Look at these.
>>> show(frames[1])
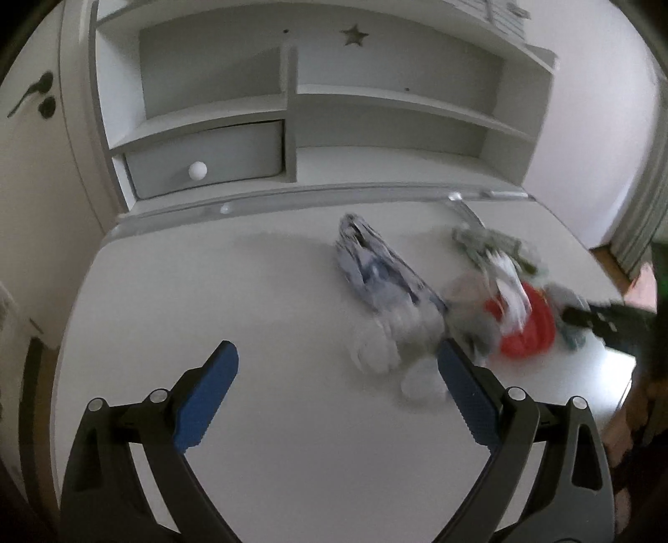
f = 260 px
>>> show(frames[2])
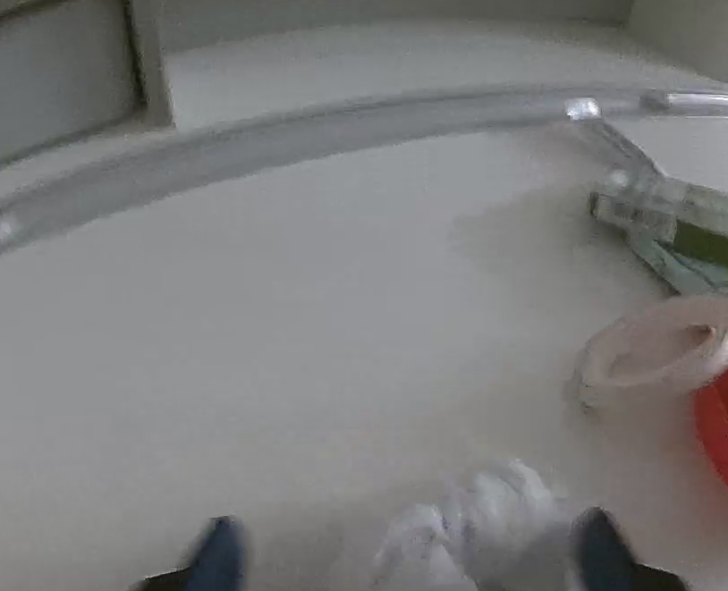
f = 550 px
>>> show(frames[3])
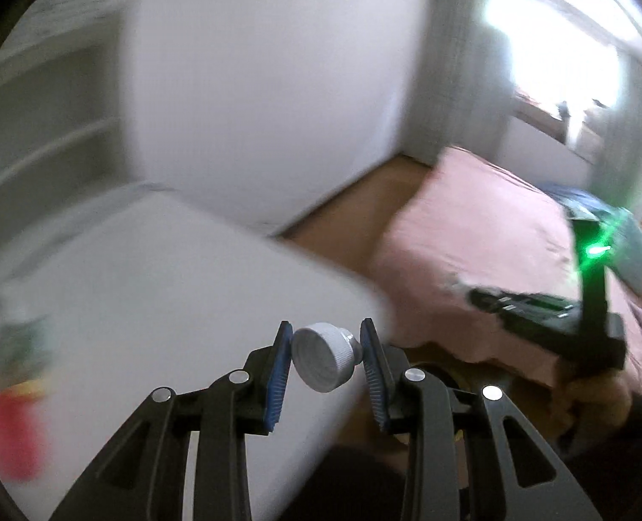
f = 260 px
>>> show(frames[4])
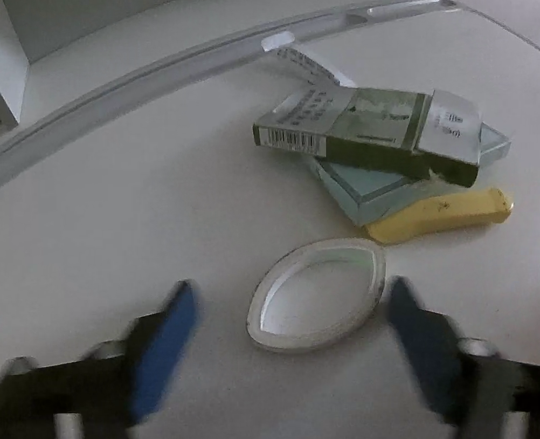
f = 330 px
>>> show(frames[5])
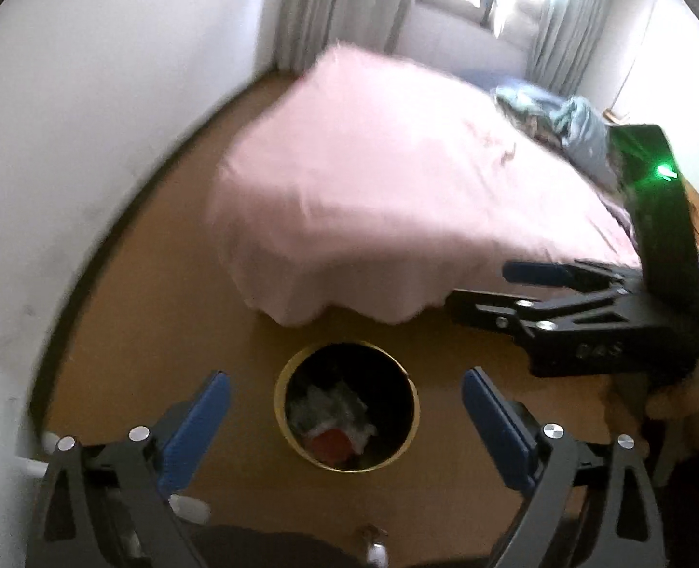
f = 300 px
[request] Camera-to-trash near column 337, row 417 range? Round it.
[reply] 59 centimeters
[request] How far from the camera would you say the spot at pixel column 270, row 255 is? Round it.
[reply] 48 centimeters
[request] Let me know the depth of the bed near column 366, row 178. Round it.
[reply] 55 centimeters
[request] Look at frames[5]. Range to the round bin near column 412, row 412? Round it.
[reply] 47 centimeters
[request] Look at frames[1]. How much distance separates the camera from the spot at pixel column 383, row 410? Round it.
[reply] 15 centimeters
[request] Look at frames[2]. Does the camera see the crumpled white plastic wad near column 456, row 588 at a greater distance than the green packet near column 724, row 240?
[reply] No
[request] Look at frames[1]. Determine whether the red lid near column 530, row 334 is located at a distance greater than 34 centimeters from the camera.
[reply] No
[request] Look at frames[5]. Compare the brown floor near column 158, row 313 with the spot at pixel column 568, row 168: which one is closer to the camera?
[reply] The brown floor near column 158, row 313
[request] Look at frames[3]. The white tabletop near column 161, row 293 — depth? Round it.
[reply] 20 centimeters
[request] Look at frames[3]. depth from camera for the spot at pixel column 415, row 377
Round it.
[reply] 7 centimeters
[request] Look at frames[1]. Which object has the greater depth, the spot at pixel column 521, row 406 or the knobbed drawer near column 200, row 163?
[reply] The knobbed drawer near column 200, row 163
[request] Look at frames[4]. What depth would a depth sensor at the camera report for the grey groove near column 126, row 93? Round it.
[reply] 21 centimeters
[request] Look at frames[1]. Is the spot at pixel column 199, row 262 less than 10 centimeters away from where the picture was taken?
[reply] No
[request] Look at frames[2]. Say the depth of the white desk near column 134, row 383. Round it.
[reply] 16 centimeters
